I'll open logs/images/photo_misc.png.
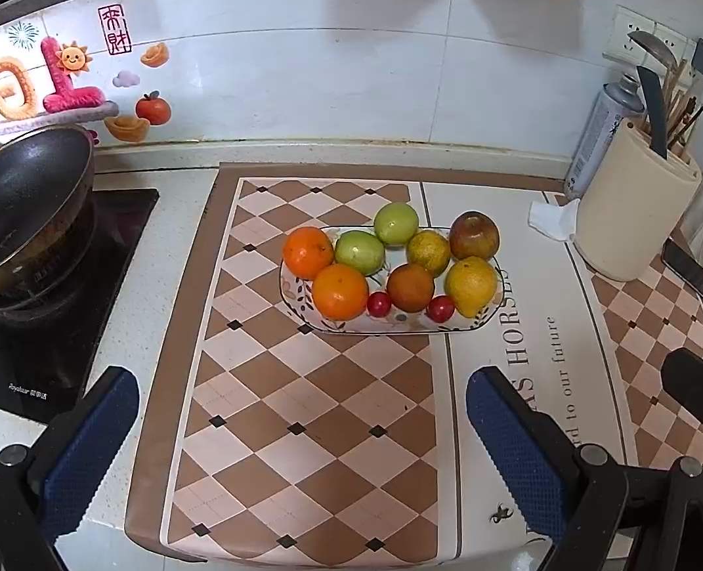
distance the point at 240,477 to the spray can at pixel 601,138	665 mm.
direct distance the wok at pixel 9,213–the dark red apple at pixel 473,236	676 mm.
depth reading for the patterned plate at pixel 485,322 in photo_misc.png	445 mm.
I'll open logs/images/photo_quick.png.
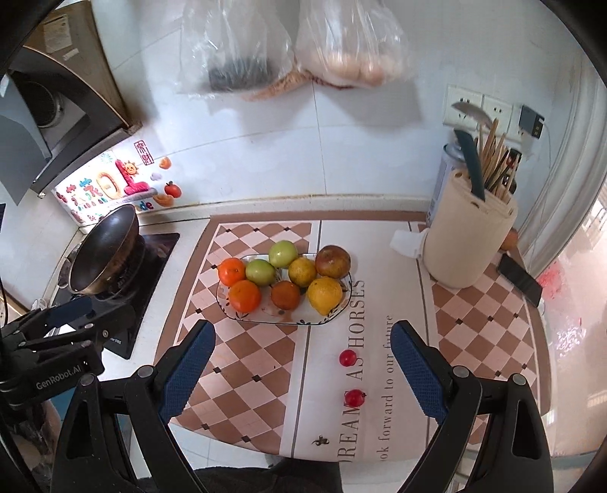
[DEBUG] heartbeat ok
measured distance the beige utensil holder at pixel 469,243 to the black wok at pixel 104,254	945 mm.
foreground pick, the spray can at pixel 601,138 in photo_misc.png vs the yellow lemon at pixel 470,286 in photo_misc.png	The yellow lemon.
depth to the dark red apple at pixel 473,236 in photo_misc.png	460 mm.
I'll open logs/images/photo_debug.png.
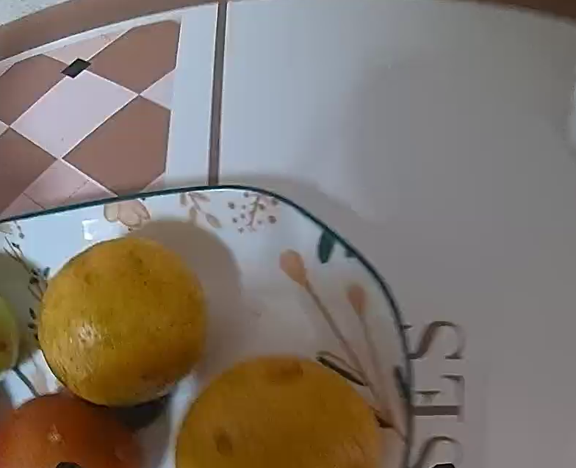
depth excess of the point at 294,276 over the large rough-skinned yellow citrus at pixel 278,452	62 mm.
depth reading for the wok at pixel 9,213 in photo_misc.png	450 mm.
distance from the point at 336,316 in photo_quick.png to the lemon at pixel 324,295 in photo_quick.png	65 mm.
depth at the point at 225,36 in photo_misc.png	450 mm.
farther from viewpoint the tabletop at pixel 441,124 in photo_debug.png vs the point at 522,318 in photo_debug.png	The tabletop at pixel 441,124 in photo_debug.png.
